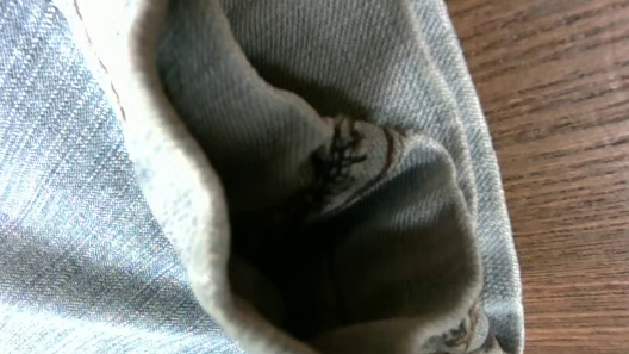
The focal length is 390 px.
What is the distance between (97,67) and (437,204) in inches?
2.64

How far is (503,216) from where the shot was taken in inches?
2.75

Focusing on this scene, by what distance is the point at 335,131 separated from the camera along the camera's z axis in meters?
0.07

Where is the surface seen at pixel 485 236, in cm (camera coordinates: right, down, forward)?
(3.2, 1.1, 7.2)

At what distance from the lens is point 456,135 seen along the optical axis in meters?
0.06

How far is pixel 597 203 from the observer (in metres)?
0.07

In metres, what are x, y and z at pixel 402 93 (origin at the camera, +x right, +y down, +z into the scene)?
(0.014, -0.013, 0.063)

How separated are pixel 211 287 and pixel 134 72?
0.04 m

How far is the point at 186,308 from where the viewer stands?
0.329 feet

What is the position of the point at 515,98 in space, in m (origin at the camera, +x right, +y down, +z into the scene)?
(0.031, -0.012, 0.061)

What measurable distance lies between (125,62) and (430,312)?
0.231 ft

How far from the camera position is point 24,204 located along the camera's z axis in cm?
9.2

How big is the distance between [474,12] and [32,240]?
0.11 meters

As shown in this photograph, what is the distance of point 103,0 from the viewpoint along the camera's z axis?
6.4cm

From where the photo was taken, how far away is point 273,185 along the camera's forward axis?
77 mm

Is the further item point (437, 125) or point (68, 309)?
point (68, 309)

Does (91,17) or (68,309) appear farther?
(68,309)

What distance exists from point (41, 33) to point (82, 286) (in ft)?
0.21

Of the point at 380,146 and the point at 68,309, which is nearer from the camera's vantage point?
the point at 380,146

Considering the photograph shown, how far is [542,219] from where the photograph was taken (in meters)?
0.07

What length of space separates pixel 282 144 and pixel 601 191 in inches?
2.18
